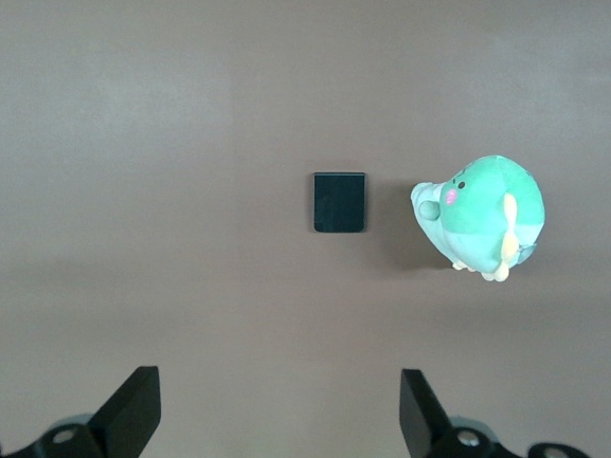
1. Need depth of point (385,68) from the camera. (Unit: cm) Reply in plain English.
Relative to the camera, point (385,68) sits at a depth of 56 cm.
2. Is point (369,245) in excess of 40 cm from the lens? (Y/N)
Y
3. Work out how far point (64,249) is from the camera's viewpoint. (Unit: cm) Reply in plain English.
The distance between the lens and point (64,249) is 62 cm.
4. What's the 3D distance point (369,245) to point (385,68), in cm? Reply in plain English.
Straight-line distance, point (369,245) to point (385,68): 25 cm.
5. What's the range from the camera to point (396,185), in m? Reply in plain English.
From the lens, point (396,185) is about 0.58 m away.
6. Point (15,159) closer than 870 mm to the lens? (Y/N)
Y
